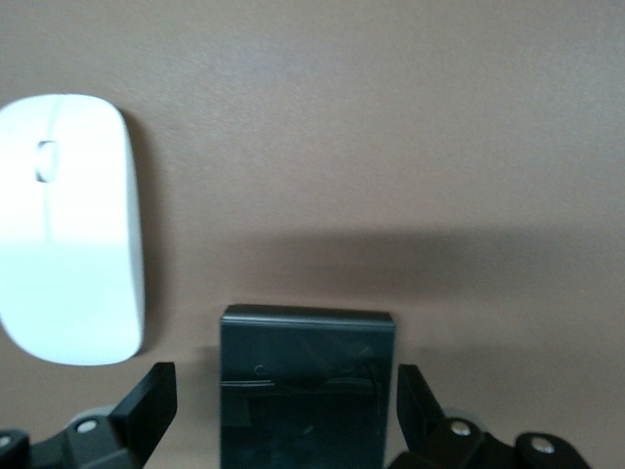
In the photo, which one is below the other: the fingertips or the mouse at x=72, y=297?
The fingertips.
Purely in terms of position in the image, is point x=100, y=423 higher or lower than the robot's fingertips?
Lower.
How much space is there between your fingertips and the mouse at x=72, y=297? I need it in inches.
Roughly 3.7 in.
